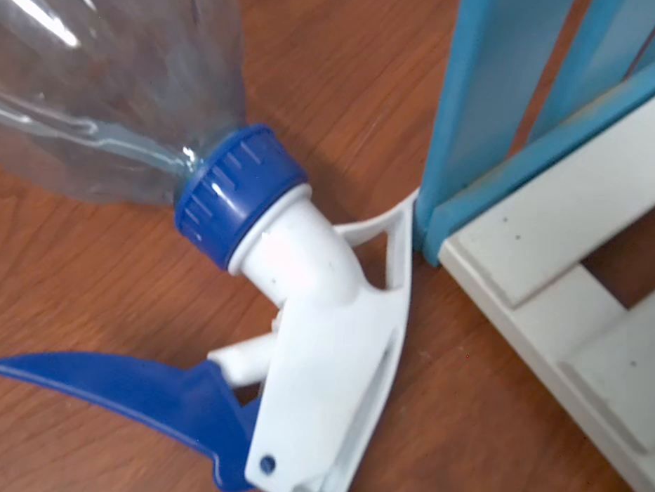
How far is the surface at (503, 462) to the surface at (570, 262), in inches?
The direct distance between the surface at (503, 462) and the surface at (570, 262) works out to 1.7 in.

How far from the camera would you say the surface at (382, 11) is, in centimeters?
The distance between the lens and the surface at (382, 11) is 17.5 cm.

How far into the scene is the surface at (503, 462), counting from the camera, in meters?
Looking through the camera, the surface at (503, 462) is about 0.105 m away.

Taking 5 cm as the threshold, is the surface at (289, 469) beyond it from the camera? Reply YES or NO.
YES.

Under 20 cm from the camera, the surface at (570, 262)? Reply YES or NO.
YES.

